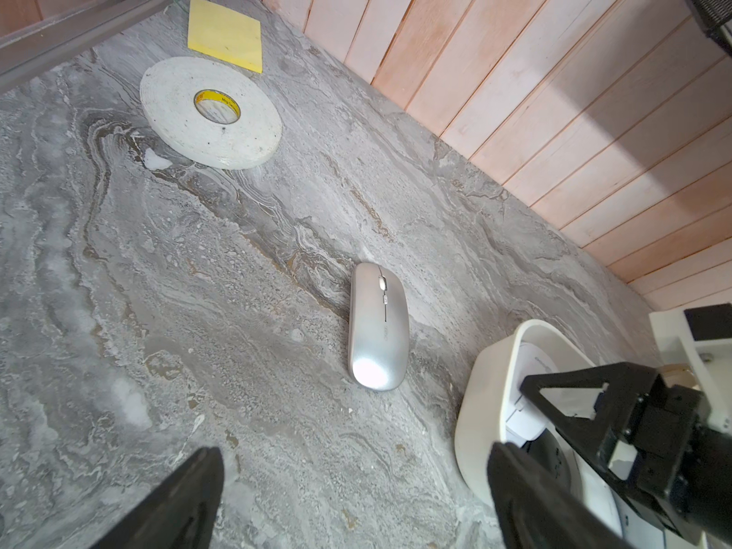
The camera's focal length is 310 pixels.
[request] How far away from the viewer does point (576, 148) sit?
[reply] around 47.9 cm
[request] What is the distance between point (620, 167) and the tabletop at pixel (162, 284), measured point to point?
[reply] around 61.7 cm
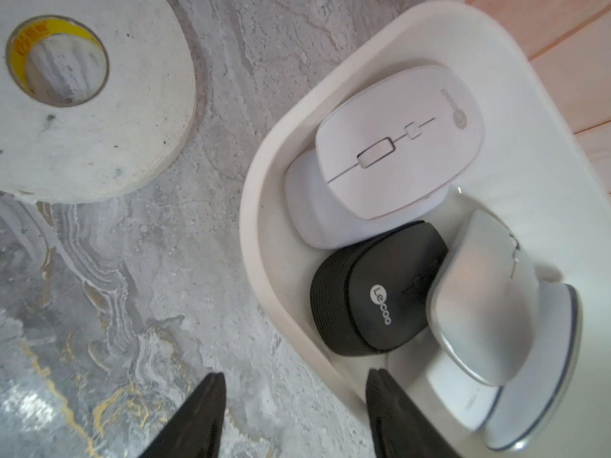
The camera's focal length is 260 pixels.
[request] How far away from the viewer does the white mouse at pixel (399, 138) sit?
[reply] around 12.3 cm
[request] What is the distance between the white tape roll at pixel (54, 99) and the silver mouse at pixel (487, 301), measured point to point?
[reply] around 24.2 cm
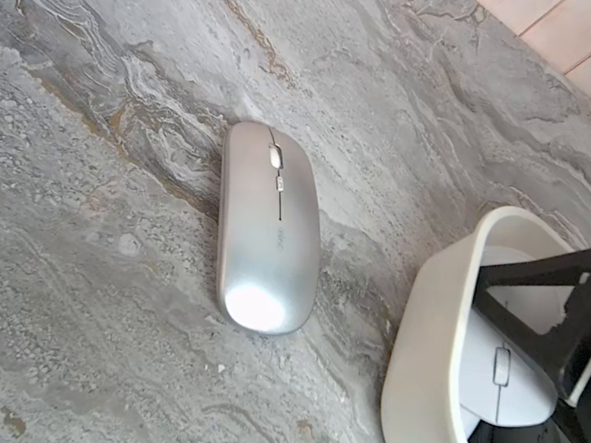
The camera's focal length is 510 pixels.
[request] How far away from the viewer does point (424, 272) sit?
[reply] around 31.1 cm
[request] What is the distance between point (424, 272) and the box at pixel (424, 359), measured point to point?
[reply] around 6.8 cm
